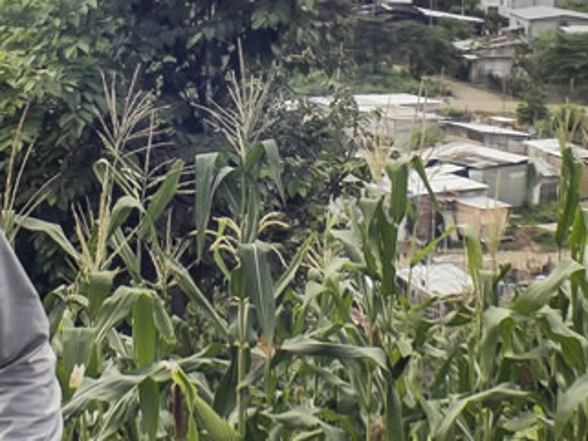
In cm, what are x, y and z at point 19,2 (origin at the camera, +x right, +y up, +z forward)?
(-195, 154, 938)

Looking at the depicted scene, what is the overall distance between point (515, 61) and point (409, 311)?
610 inches

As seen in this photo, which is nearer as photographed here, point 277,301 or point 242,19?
point 277,301

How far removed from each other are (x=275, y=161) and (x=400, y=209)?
0.21 m

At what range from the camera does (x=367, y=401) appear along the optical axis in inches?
74.9

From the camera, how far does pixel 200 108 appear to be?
368 inches

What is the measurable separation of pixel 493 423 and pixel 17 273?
3.19 feet

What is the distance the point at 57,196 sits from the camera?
307 inches

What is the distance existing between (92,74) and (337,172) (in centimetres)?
173

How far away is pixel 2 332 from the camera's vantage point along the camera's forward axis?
1.17 meters

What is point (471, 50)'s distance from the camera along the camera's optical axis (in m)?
17.3

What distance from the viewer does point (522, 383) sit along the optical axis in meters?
2.06

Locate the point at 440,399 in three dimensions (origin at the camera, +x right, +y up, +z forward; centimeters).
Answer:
(21, -26, 197)

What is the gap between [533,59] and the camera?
16.9m

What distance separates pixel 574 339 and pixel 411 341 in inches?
10.4

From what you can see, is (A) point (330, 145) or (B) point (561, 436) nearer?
(B) point (561, 436)

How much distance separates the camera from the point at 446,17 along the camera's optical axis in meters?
18.2

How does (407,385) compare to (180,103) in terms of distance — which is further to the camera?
(180,103)

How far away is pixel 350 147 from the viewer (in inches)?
352

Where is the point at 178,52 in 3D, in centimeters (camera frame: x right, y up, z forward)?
(-82, 120, 951)

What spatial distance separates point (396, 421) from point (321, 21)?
7608mm
